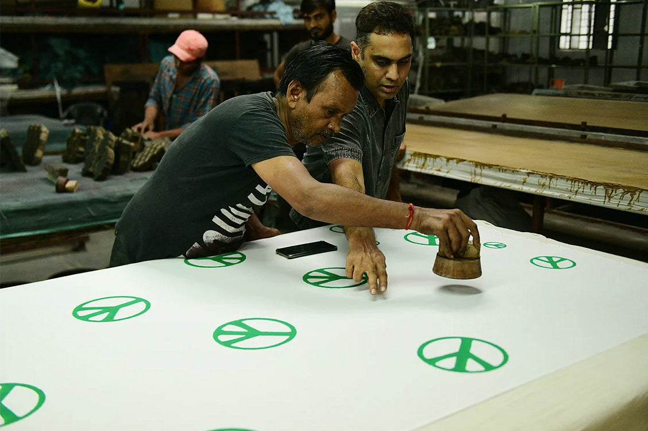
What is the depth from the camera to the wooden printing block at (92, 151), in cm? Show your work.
Edge pixels: (96, 126), (89, 176)
Physical size parallel to the image plane ~ 27.4 cm
Size in the image = sqrt((96 - 89)**2 + (176 - 126)**2) = 50 px
Focal length ~ 620 px
Depth = focal length * physical size / size in the image = 620 * 27.4 / 50 = 339.8 cm
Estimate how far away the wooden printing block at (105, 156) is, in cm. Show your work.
Edge pixels: (109, 132), (100, 181)
Physical size parallel to the image plane ~ 25.4 cm
Size in the image = sqrt((109 - 100)**2 + (181 - 132)**2) = 50 px
Depth = focal length * physical size / size in the image = 620 * 25.4 / 50 = 315.0 cm
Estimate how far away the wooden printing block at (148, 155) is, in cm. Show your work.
Edge pixels: (160, 139), (140, 172)
Physical size parallel to the image plane ~ 20.5 cm
Size in the image = sqrt((160 - 140)**2 + (172 - 139)**2) = 39 px
Depth = focal length * physical size / size in the image = 620 * 20.5 / 39 = 325.9 cm
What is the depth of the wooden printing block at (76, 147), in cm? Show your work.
Edge pixels: (77, 127), (71, 164)
Physical size parallel to the image plane ~ 21.0 cm
Size in the image = sqrt((77 - 71)**2 + (164 - 127)**2) = 37 px
Depth = focal length * physical size / size in the image = 620 * 21.0 / 37 = 351.9 cm
